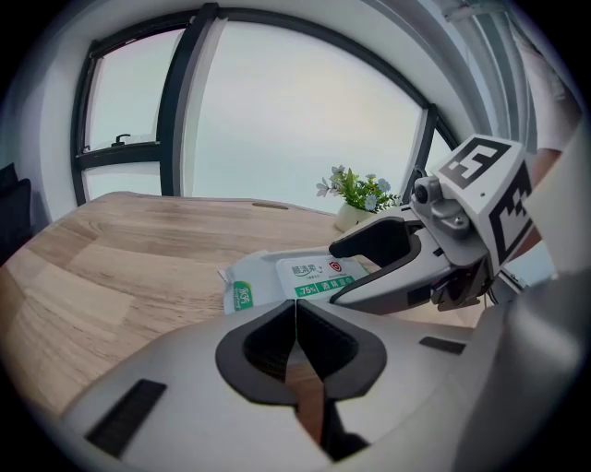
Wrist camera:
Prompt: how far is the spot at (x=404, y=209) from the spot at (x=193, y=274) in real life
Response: 0.271 m

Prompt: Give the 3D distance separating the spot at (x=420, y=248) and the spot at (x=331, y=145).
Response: 0.848 m

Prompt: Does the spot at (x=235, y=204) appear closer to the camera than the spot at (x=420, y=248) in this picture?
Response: no

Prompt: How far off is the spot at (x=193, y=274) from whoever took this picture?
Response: 0.154 m

